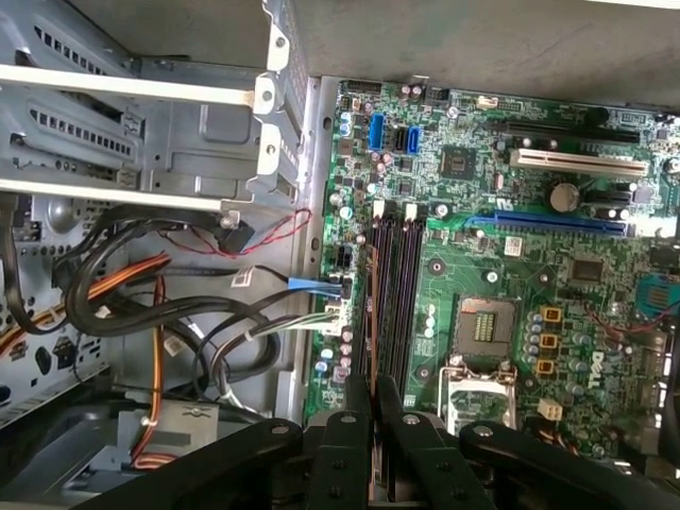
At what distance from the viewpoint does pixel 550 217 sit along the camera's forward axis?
0.939ft

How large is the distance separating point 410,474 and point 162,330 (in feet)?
0.648

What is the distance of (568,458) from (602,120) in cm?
25.9

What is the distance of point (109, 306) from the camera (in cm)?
25.0

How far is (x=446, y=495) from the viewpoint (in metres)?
0.077

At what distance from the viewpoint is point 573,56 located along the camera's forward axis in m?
0.223

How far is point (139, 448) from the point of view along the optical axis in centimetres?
24.6

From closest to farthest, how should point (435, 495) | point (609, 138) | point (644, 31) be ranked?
1. point (435, 495)
2. point (644, 31)
3. point (609, 138)

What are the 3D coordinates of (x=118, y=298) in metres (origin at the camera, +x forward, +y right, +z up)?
(0.264, -0.140, -0.024)

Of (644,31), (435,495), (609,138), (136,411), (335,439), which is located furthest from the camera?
(609,138)

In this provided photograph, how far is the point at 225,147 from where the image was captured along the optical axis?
298 millimetres

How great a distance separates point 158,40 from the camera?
252mm

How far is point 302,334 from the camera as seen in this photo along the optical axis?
29.9cm

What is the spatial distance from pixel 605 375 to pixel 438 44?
24.9 cm

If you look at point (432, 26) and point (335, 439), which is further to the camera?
point (432, 26)

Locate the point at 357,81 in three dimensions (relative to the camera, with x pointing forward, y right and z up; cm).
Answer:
(27.7, 1.1, 11.8)

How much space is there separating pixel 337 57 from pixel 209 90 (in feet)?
0.433

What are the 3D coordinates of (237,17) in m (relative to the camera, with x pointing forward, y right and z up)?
(0.214, -0.053, 0.124)

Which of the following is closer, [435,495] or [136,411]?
[435,495]

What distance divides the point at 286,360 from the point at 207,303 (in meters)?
0.079

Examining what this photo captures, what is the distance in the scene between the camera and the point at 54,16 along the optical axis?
0.652 ft

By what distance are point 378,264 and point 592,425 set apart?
19.2cm
